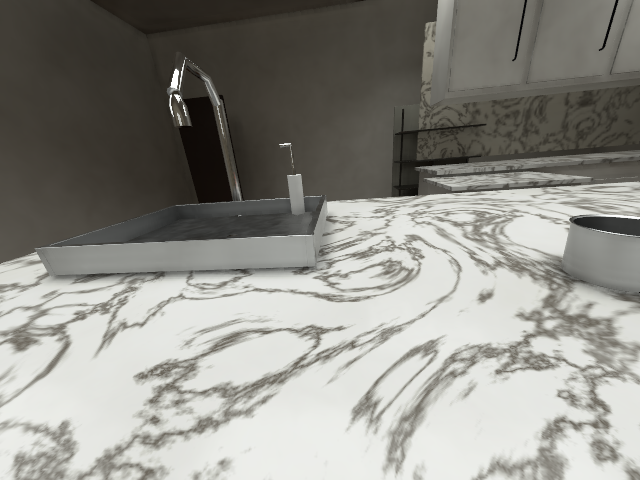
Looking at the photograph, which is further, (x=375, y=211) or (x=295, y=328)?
(x=375, y=211)

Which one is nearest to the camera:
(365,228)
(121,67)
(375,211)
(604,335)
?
(604,335)

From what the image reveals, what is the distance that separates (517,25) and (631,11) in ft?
2.64

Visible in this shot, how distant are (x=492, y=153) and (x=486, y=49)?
1.19m

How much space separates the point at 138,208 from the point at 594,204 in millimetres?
4163

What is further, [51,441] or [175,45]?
[175,45]

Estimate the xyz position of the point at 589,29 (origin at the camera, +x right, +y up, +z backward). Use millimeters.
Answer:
(2123, 1658, -1779)

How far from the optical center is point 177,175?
386.9 cm

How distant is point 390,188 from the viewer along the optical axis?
3846 mm

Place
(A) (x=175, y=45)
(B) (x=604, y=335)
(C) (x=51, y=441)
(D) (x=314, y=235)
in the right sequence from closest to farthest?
(C) (x=51, y=441), (B) (x=604, y=335), (D) (x=314, y=235), (A) (x=175, y=45)

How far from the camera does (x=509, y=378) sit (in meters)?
0.24

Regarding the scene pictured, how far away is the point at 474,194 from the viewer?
1084 mm

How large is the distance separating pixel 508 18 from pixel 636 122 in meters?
2.13

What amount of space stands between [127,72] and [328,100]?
275.0cm

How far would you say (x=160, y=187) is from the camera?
3494mm

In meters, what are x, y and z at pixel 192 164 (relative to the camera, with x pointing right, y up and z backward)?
(-1.839, 1.089, -3.256)

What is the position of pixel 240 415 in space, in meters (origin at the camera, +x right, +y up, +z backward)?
(-0.079, -0.173, -0.223)

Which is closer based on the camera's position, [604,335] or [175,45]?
[604,335]

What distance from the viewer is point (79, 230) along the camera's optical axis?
94.33 inches

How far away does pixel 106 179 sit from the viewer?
2.70 meters

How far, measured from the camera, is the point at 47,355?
1.049ft

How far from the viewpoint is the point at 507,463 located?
174 millimetres

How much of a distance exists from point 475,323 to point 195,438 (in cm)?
35.2
